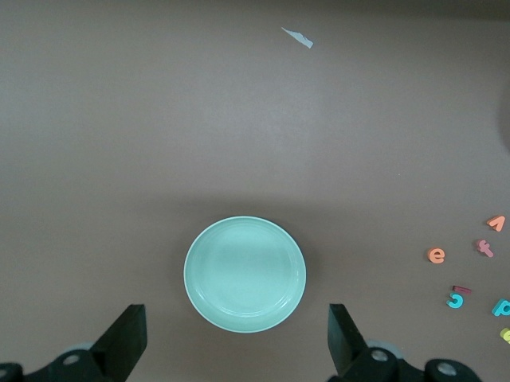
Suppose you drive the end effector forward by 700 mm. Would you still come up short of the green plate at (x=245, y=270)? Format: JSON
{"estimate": false}
